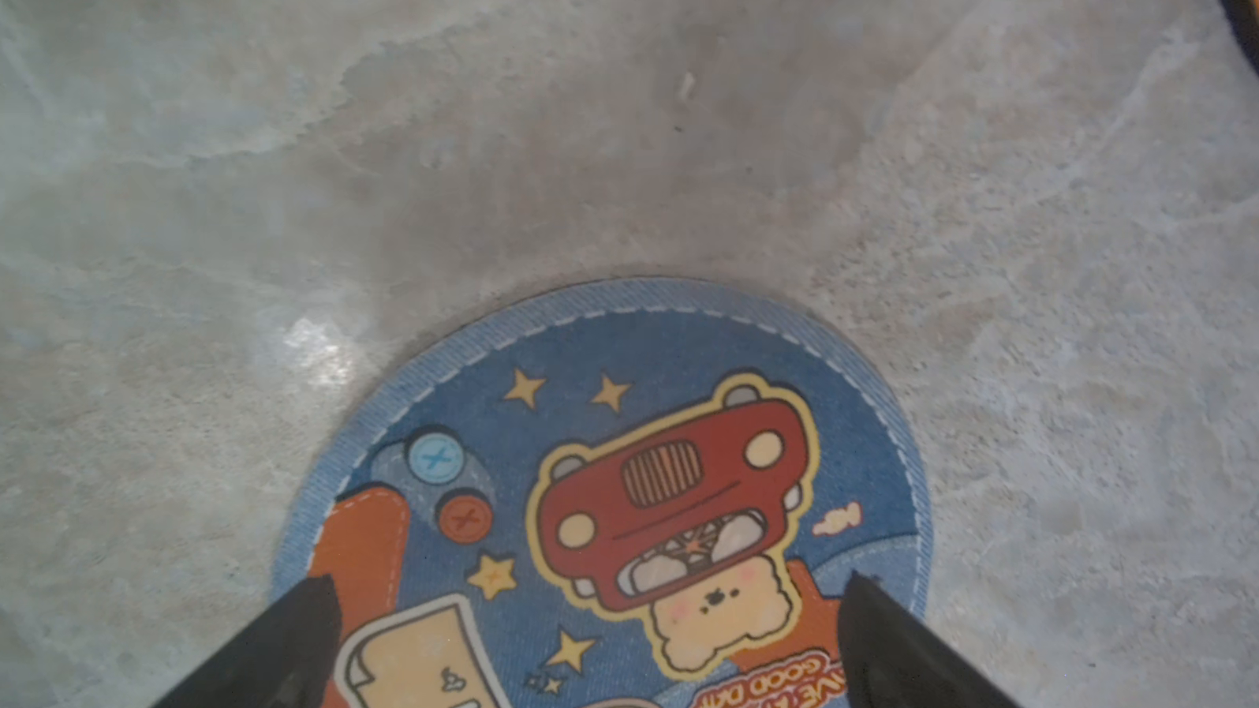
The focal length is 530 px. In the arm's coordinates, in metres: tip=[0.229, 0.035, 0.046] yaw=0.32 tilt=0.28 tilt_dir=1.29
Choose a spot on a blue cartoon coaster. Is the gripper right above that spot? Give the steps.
Blue cartoon coaster: at (615, 517)
Going straight down, the gripper lands at: (572, 459)
Gap right in the picture ≈ 0.011 m
Gap up in the picture ≈ -0.016 m
Picture right, in the arm's axes = (cos(yaw), sin(yaw)) = (cos(0.32), sin(0.32)) = (0.949, 0.315)
Picture up, in the arm's axes = (-sin(yaw), cos(yaw)) = (-0.315, 0.949)
Move = gap right × picture right + gap up × picture up = 0.011 × (0.949, 0.315) + (-0.016) × (-0.315, 0.949) = (0.015, -0.012) m
Goal = tip + move = (0.229, 0.035) + (0.015, -0.012) = (0.244, 0.023) m
Length of the move = √(0.015² + (-0.012)²) = 0.019 m
Lined up (within 0.02 m)? 0.019 < 0.02, so yes
